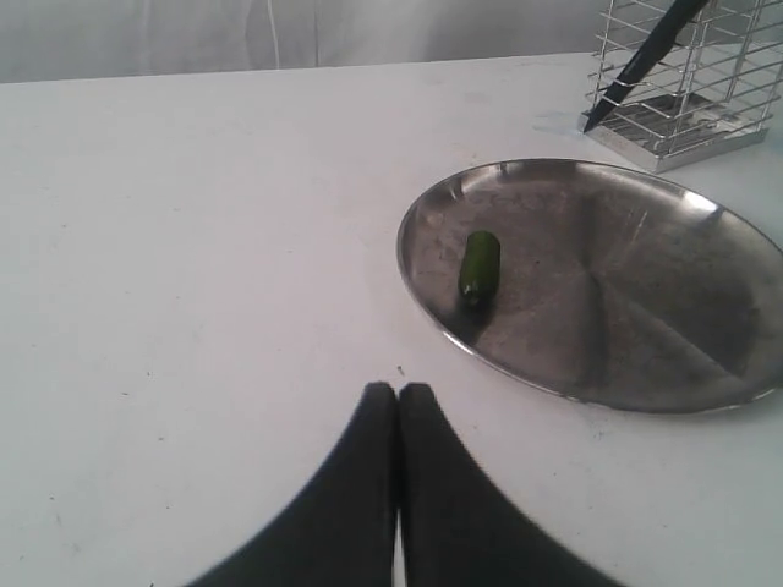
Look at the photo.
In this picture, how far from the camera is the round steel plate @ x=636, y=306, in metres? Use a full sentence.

From the viewpoint of this photo, the round steel plate @ x=636, y=306 is 0.37 metres away.

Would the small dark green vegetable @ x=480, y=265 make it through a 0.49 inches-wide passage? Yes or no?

no

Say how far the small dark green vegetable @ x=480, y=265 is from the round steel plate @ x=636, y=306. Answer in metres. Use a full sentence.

The 3D distance between the small dark green vegetable @ x=480, y=265 and the round steel plate @ x=636, y=306 comes to 0.10 metres.

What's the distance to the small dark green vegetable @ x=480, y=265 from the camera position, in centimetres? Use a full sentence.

From the viewpoint of this photo, the small dark green vegetable @ x=480, y=265 is 36 centimetres away.

